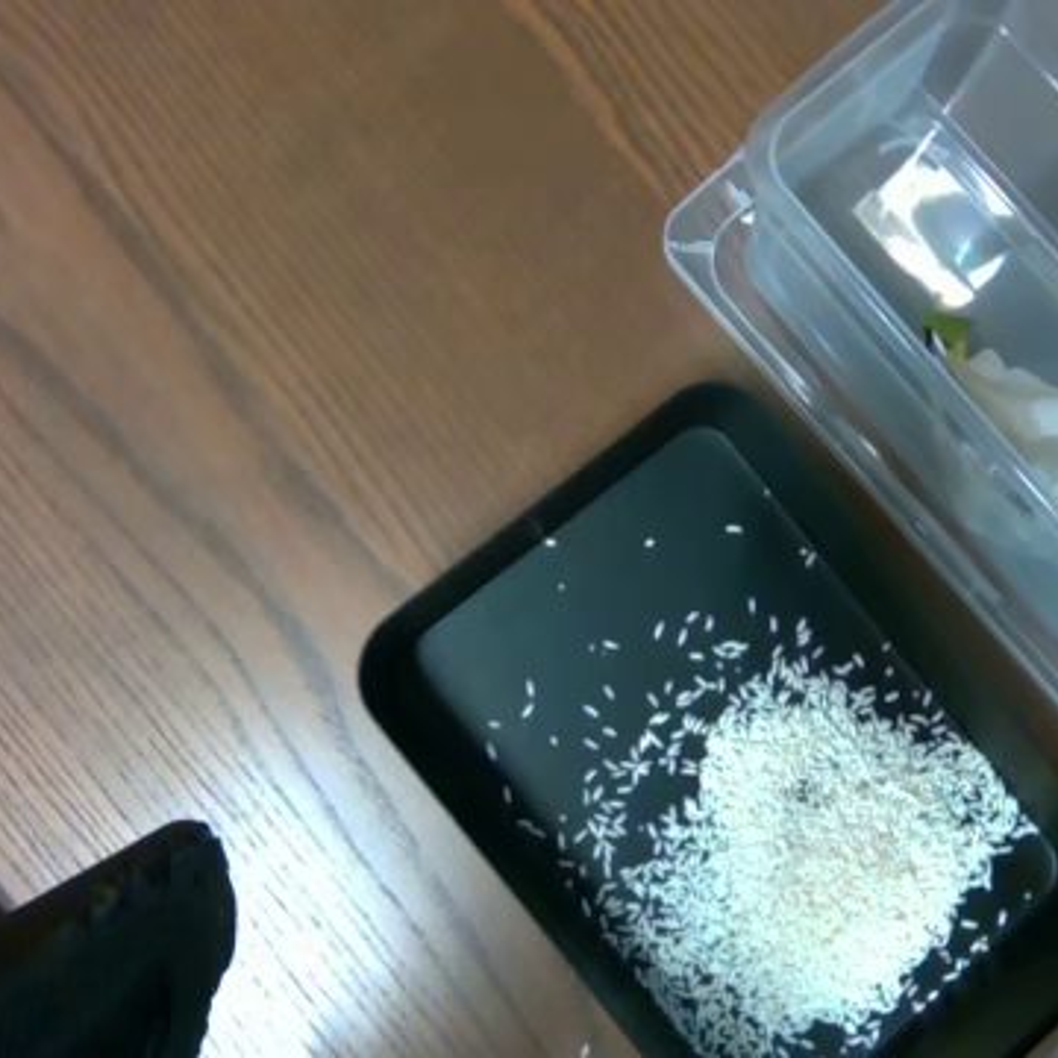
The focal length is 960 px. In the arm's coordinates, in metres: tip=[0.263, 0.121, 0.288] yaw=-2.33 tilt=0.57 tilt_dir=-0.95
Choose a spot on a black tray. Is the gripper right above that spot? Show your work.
Black tray: at (695, 524)
Spot straight below the gripper: (555, 690)
Gap right in the picture ≈ 0.056 m
Gap up in the picture ≈ 0.069 m
Picture right, in the arm's axes = (cos(yaw), sin(yaw)) = (cos(-2.33), sin(-2.33)) = (-0.688, -0.725)
Picture up, in the arm's axes = (-sin(yaw), cos(yaw)) = (0.725, -0.688)
Move = gap right × picture right + gap up × picture up = 0.056 × (-0.688, -0.725) + 0.069 × (0.725, -0.688) = (0.011, -0.088) m
Goal = tip + move = (0.263, 0.121) + (0.011, -0.088) = (0.274, 0.033) m
Length of the move = √(0.011² + (-0.088)²) = 0.089 m
Lined up (within 0.02 m)? 0.089 ≥ 0.02, so no
